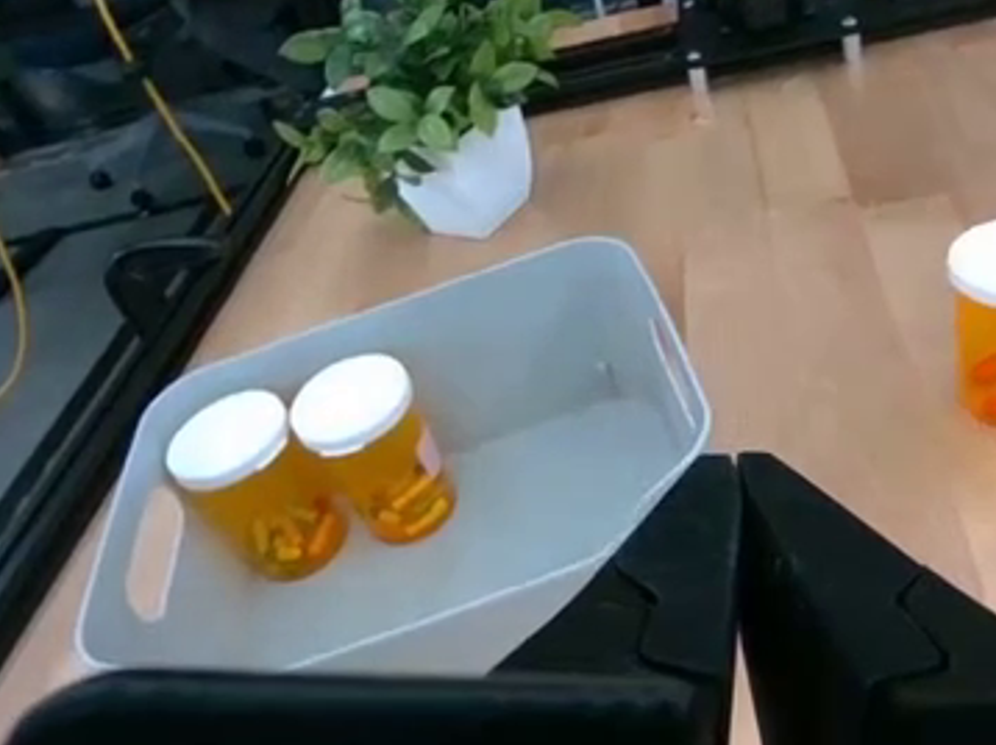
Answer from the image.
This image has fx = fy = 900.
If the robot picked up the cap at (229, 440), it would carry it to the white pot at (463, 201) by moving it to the right in the frame.
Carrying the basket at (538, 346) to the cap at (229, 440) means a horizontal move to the left in the frame.
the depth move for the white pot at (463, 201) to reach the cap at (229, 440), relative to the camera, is closer
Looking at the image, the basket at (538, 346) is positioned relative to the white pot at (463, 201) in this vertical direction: down.
